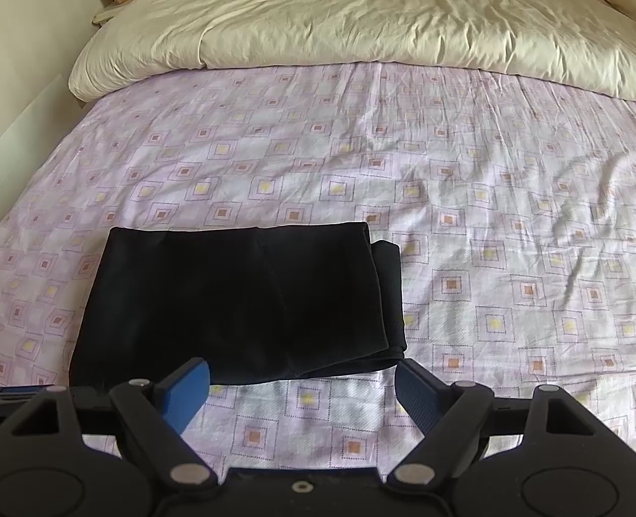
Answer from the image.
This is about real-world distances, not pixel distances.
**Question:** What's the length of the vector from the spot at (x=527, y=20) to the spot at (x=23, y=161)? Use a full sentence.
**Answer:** The 3D distance between the spot at (x=527, y=20) and the spot at (x=23, y=161) comes to 167.7 cm.

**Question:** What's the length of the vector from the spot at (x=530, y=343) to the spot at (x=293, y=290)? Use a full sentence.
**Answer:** The 3D distance between the spot at (x=530, y=343) and the spot at (x=293, y=290) comes to 24.1 cm.

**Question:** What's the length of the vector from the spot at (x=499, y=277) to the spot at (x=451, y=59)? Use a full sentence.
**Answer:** The 3D distance between the spot at (x=499, y=277) and the spot at (x=451, y=59) comes to 44.2 cm.

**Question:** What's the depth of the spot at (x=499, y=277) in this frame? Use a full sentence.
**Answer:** Looking through the camera, the spot at (x=499, y=277) is about 37.0 cm away.

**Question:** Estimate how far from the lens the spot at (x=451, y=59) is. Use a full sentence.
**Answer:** The estimated depth of the spot at (x=451, y=59) from the camera is 59.3 cm.

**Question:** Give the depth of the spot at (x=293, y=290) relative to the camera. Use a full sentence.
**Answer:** The estimated depth of the spot at (x=293, y=290) from the camera is 36.4 cm.

